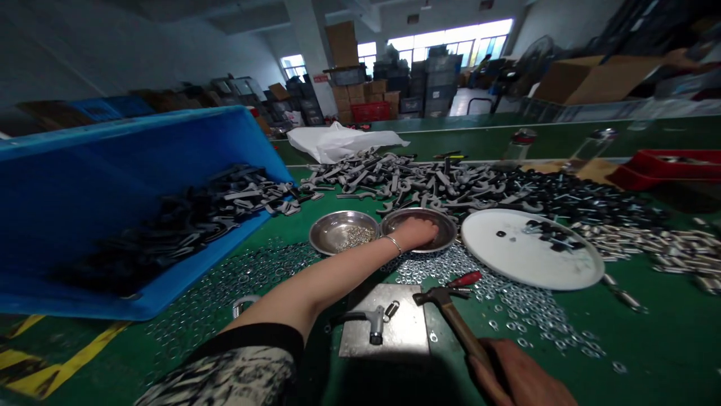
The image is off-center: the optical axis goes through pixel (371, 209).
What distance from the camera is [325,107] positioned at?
392.4 centimetres

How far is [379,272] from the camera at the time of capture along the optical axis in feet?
1.365

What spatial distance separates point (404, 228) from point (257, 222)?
0.511m

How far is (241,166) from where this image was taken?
64.2cm

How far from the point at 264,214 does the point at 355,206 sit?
0.334m

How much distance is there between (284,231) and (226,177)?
335 millimetres

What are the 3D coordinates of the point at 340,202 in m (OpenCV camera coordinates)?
(-0.119, -0.036, 0.677)

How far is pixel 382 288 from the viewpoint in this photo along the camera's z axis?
0.374 meters

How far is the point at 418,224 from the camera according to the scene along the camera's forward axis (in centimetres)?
42.4

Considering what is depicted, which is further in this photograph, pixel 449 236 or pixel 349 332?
pixel 449 236

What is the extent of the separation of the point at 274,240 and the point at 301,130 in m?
0.963

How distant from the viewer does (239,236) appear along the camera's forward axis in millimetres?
557

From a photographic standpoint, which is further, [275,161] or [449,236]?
[275,161]

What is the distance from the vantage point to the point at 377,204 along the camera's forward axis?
2.083 ft

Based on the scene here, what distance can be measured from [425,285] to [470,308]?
0.093 m

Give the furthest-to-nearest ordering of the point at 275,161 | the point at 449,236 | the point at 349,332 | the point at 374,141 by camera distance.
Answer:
the point at 374,141 > the point at 275,161 > the point at 449,236 > the point at 349,332

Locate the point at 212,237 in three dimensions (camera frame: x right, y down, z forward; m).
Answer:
(-0.487, 0.112, 0.538)

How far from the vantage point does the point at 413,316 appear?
1.068ft

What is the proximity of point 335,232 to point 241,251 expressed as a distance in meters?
0.288

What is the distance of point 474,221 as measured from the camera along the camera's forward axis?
0.475m

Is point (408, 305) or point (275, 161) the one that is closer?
point (408, 305)

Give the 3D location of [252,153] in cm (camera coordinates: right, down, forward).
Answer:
(-40.7, -25.7, 60.2)

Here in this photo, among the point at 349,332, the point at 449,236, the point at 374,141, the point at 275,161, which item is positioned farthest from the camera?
the point at 374,141
